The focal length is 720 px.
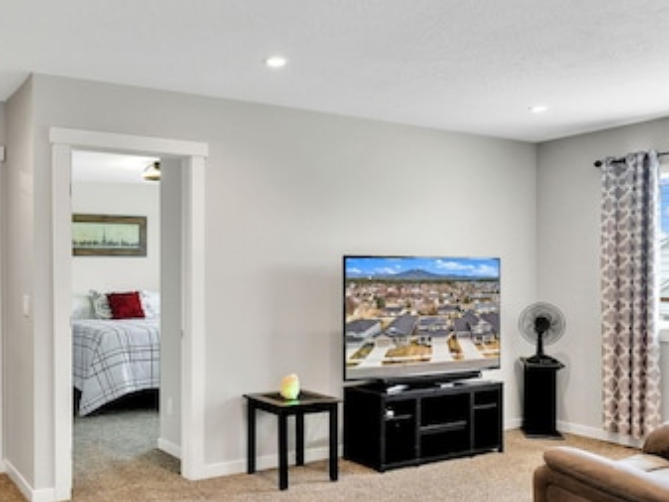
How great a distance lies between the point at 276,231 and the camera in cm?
489

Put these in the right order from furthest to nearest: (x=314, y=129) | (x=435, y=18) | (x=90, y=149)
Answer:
1. (x=314, y=129)
2. (x=90, y=149)
3. (x=435, y=18)

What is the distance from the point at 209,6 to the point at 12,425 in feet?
9.44

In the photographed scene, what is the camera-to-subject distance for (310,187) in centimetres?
507

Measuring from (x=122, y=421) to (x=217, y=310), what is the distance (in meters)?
2.15

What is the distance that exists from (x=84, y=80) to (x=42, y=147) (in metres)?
0.48

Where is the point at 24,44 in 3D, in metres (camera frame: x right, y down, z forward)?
(-1.52, -1.02, 3.42)

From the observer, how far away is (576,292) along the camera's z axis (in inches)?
244

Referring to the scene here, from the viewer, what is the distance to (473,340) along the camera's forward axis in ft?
18.1

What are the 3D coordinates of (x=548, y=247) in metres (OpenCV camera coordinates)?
(1.77, -0.02, 6.42)

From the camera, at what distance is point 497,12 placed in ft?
11.1

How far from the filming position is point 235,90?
4497mm

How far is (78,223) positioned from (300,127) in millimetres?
4199

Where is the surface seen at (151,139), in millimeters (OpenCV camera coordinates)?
(-1117, -680, 4311)

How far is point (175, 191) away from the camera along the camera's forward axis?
196 inches

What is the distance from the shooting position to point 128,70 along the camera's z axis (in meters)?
3.96

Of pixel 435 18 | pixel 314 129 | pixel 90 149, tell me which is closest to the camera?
pixel 435 18

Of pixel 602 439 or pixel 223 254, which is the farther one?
pixel 602 439

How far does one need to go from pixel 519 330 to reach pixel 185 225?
3098mm

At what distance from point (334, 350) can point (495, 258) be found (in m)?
1.54

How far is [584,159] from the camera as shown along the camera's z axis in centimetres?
618

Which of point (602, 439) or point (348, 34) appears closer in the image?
point (348, 34)

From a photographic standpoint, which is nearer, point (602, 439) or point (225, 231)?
point (225, 231)
